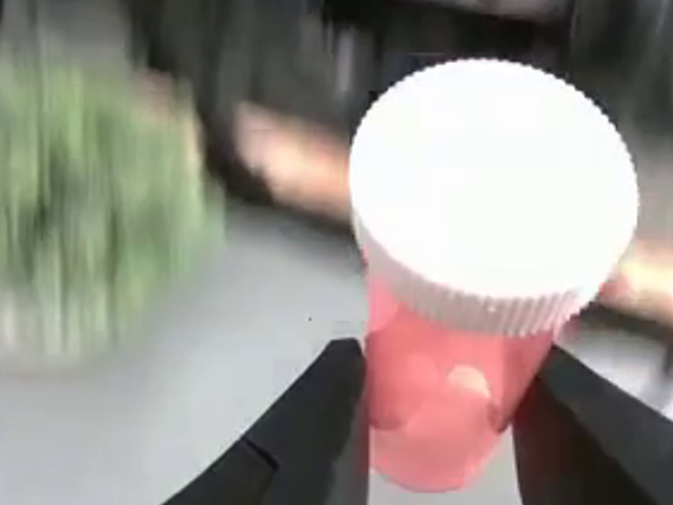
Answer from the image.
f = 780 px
Operator: In a depth map from this camera where larger values mean farther, would the white cap located at x=492, y=161 have a larger value than the green spiky plant?
Robot: no
Operator: Comparing the green spiky plant with the white cap located at x=492, y=161, is it an error to call the green spiky plant the larger one?
Robot: no
Operator: An arrow drawn on the photo from the white cap located at x=492, y=161 to the green spiky plant points which way horizontally, right or left?
Robot: left
Operator: Is it false that the white cap located at x=492, y=161 is bigger than the green spiky plant in real life?
Robot: yes
Operator: For a time-of-flight sensor at the lens, would the white cap located at x=492, y=161 or the green spiky plant return its echo later? Answer the green spiky plant or the white cap located at x=492, y=161.
Robot: the green spiky plant
Operator: Sweeping your gaze from the left side of the picture, which of the white cap located at x=492, y=161 or the green spiky plant would you notice later?
Robot: the white cap
